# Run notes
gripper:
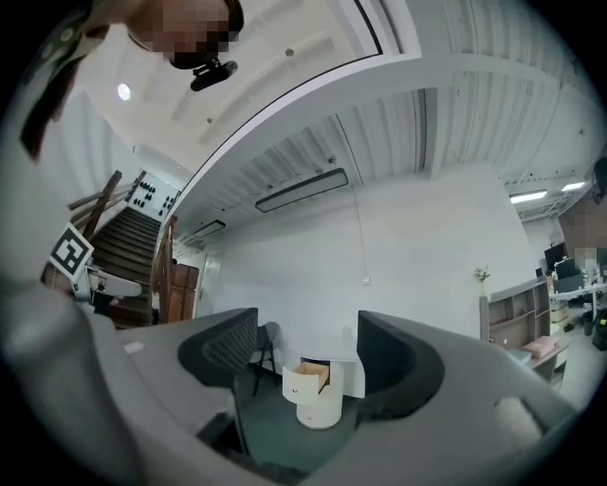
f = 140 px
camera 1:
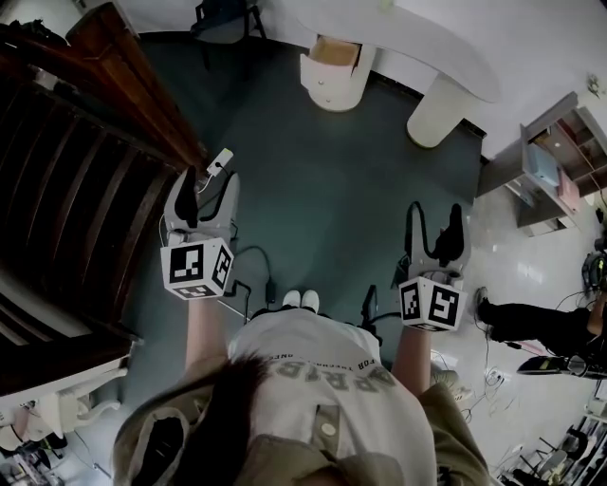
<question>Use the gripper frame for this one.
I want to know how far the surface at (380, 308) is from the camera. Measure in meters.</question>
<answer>1.21</answer>
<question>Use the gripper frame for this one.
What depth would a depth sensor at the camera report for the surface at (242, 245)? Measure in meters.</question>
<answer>2.71</answer>
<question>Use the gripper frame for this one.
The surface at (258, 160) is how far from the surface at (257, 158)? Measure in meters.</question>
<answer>0.03</answer>
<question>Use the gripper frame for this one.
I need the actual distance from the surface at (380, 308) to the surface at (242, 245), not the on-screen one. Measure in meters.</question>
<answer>2.52</answer>
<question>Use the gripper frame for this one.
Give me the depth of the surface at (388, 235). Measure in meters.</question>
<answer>1.40</answer>
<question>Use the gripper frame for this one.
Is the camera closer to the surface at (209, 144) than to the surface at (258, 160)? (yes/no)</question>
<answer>No.</answer>
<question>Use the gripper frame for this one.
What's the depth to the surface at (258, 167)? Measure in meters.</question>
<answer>1.57</answer>
